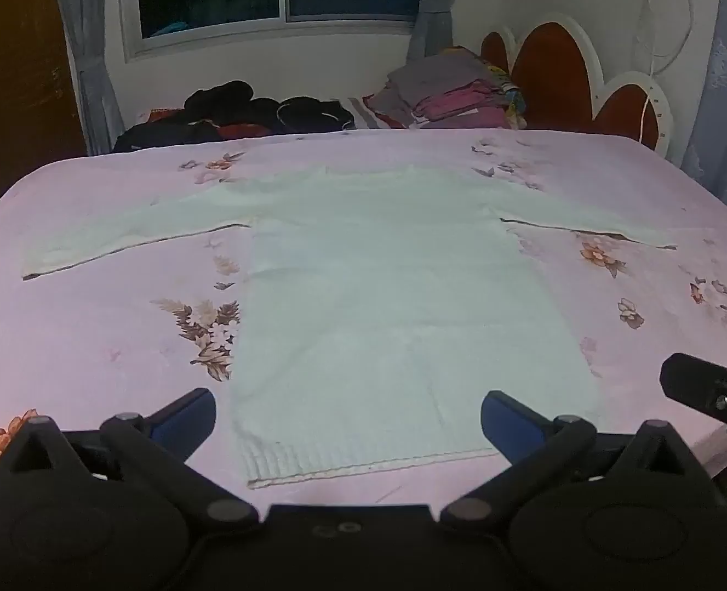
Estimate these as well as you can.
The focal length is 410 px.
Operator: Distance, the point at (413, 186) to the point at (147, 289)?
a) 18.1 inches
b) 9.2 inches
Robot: a
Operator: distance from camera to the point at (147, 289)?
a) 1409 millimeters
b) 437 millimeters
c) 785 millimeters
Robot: b
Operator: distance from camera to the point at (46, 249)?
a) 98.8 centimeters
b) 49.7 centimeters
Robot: b
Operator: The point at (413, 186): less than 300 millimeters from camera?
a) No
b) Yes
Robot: a
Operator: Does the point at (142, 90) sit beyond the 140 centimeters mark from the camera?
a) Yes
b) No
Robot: a
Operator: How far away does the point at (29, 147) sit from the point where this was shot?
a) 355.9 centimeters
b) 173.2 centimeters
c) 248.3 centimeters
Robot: b
